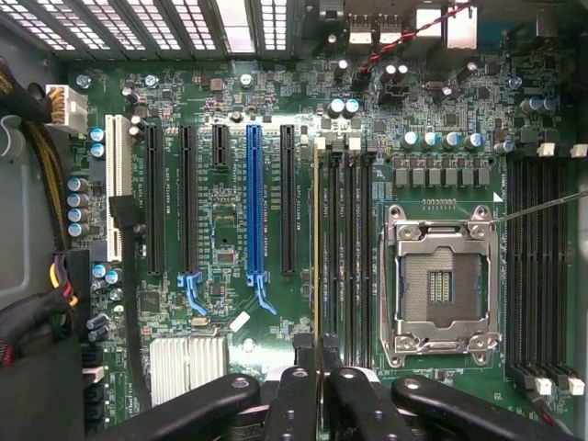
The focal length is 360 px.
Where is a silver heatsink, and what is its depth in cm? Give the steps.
Position in the image: (188, 367)
Edge pixels: (150, 371), (227, 366)
Size in pixels = sqrt((227 - 150)^2 + (371 - 366)^2) = 77 px
True size: about 4.7 cm
Depth = focal length * true size / size in pixels = 360 * 4.7 / 77 = 22.0 cm
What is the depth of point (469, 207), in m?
0.232
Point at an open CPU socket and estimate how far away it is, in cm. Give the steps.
Position in the image: (441, 285)
Edge pixels: (437, 221), (440, 354)
Size in pixels = sqrt((440 - 437)^2 + (354 - 221)^2) = 133 px
True size: about 8.5 cm
Depth = focal length * true size / size in pixels = 360 * 8.5 / 133 = 23.0 cm
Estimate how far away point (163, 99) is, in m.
0.227
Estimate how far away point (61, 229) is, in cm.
22.0
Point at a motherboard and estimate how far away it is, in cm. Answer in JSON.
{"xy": [220, 266], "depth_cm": 22.9}
